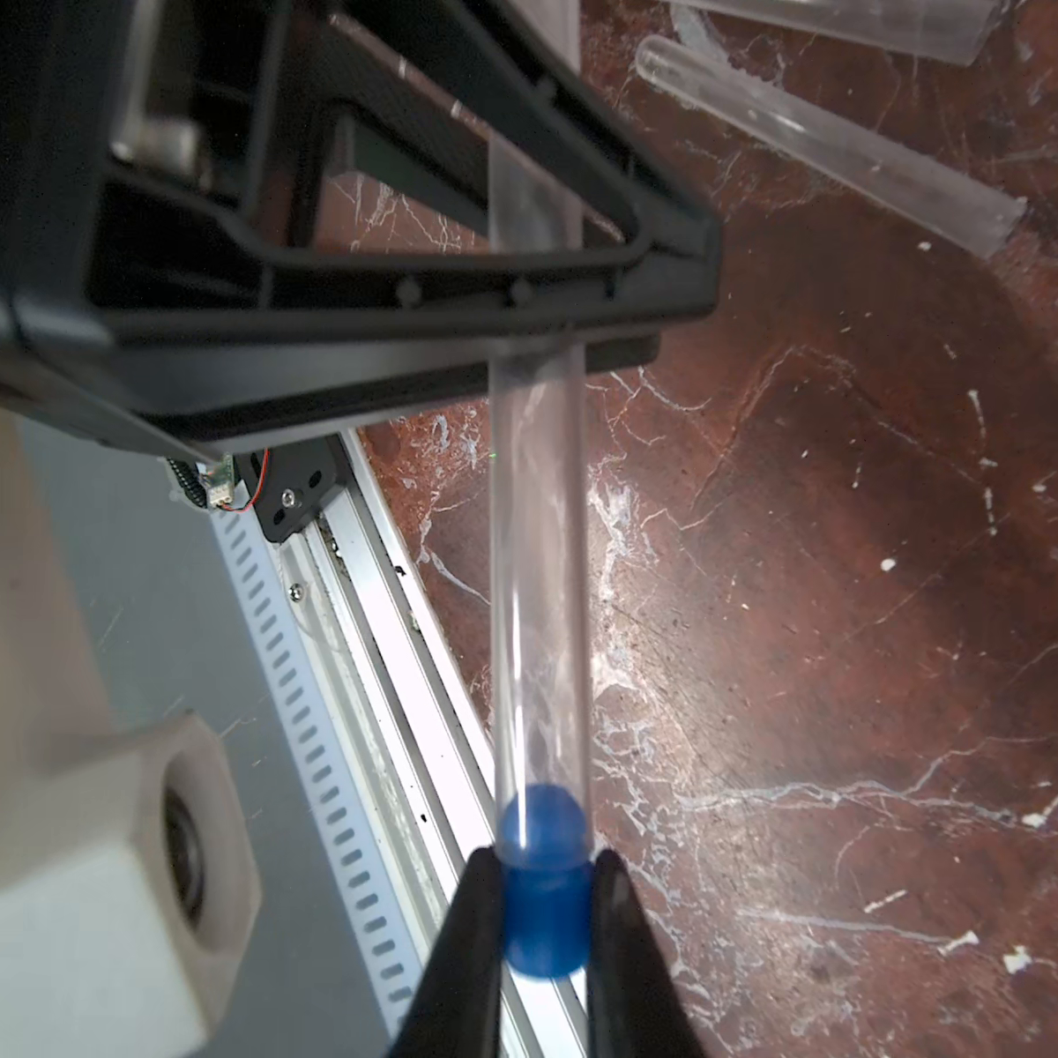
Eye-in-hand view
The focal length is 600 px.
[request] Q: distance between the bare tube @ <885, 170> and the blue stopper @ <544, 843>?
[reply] 22.3 cm
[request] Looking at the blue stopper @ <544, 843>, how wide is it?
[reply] 1.2 cm
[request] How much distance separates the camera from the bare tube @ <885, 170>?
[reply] 19.8 cm
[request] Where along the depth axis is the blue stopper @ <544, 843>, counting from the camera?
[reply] 8.5 cm
